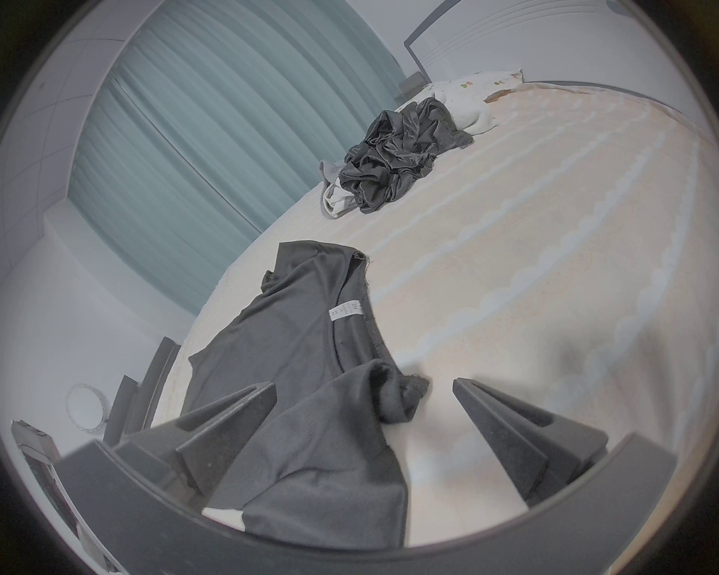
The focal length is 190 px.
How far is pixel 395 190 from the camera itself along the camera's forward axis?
12.11 inches

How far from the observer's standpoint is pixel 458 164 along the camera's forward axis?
0.889 feet

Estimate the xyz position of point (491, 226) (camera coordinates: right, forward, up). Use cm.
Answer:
(12.7, 16.1, 5.9)

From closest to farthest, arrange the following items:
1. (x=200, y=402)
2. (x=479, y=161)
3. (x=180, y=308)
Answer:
(x=479, y=161) → (x=200, y=402) → (x=180, y=308)

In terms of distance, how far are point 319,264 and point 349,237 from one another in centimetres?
7.2

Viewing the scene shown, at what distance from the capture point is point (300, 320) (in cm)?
24.6

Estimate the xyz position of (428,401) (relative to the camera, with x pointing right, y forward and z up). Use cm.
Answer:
(4.4, 11.0, -7.3)

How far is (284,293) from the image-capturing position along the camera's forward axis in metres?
0.316

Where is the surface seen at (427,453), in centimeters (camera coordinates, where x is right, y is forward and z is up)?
(4.0, 8.9, -9.7)

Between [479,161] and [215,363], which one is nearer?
[479,161]

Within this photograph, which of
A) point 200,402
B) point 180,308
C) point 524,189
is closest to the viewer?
point 524,189

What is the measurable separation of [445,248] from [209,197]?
1944 mm

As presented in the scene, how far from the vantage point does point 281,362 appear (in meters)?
0.217

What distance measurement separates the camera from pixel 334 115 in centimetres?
113.2

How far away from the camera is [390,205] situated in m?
0.314

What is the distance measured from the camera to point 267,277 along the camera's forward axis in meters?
0.406

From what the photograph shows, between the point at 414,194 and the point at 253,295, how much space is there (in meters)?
0.436

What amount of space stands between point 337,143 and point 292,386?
1.619 meters

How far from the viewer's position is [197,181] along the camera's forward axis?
1216 mm

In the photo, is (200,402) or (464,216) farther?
(200,402)

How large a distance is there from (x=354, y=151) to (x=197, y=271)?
7.380 feet

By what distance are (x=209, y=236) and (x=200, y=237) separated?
10.0cm

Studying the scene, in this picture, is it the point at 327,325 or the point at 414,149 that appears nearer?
the point at 327,325
